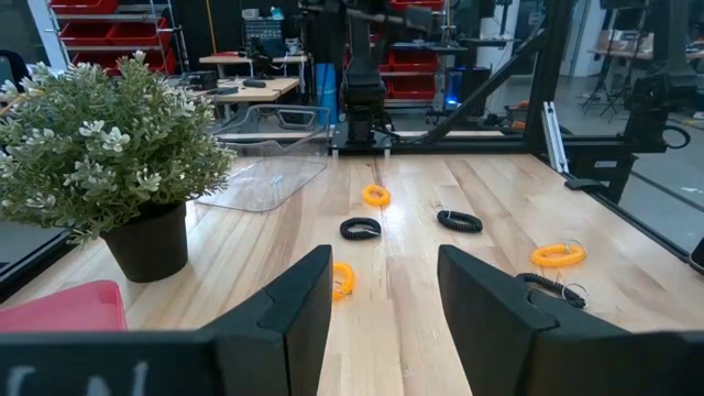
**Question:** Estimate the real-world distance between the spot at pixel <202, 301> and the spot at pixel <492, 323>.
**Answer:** roughly 346mm

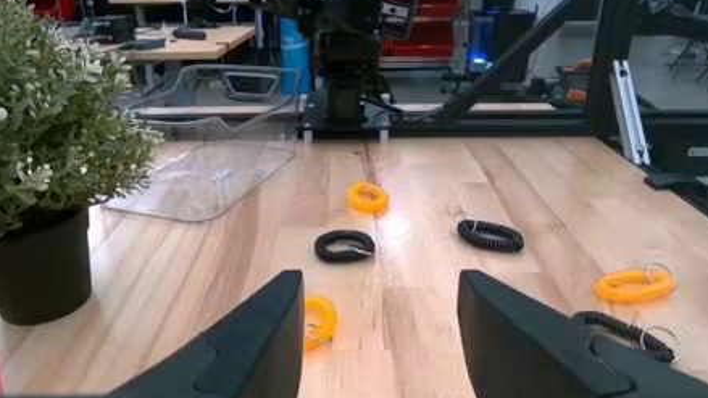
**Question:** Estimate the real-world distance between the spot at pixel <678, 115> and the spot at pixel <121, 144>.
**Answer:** roughly 824mm

